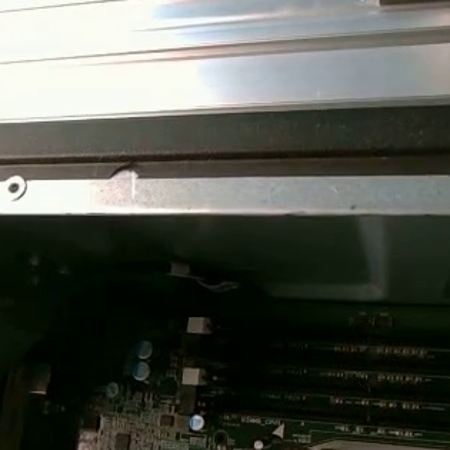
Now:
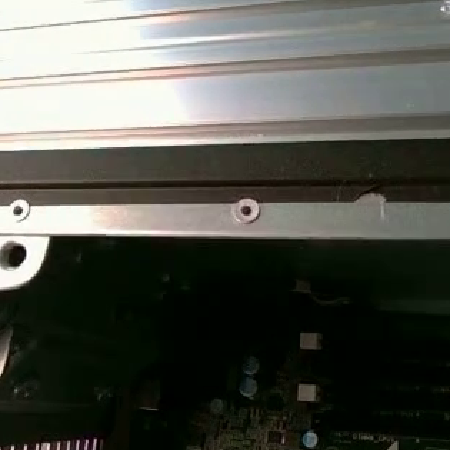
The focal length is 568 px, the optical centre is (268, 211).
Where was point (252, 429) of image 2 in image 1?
[145, 413]
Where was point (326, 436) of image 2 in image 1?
[215, 419]
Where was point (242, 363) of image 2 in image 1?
[137, 348]
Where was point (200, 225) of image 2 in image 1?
out of view
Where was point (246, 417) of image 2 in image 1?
[141, 401]
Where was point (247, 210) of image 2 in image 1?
[15, 188]
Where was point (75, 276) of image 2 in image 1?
out of view
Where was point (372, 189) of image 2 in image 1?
[126, 165]
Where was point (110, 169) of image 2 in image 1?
out of view
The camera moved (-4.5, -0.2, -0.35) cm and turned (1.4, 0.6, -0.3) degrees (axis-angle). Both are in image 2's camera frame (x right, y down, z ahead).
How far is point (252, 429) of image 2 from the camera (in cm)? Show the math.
In image 1: (145, 413)
Lens distortion: small
Corrected for the turn = (145, 413) rotated by (-1.4, -0.6, 0.3) degrees = (137, 429)
Disparity in x = 137 − 252 = -115 px
Pixels from centre = 137 − 268 = -131 px
Depth = (focal length × move right − pixels from centre × move ahead) / disparity = (568 × (-4.5) − (-131) × (-0.35)) / (-115) = (-2556 − 45.85) / (-115) = -2601.85 / (-115) = 22.6 cm
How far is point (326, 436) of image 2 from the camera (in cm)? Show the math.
In image 1: (215, 419)
Lens distortion: small
Corrected for the turn = (215, 419) rotated by (-1.4, -0.6, 0.3) degrees = (207, 435)
Disparity in x = 207 − 326 = -119 px
Pixels from centre = 207 − 268 = -61 px
Depth = (focal length × move right − pixels from centre × move ahead) / disparity = (568 × (-4.5) − (-61) × (-0.35)) / (-119) = (-2556 − 21.35) / (-119) = -2577.35 / (-119) = 21.7 cm
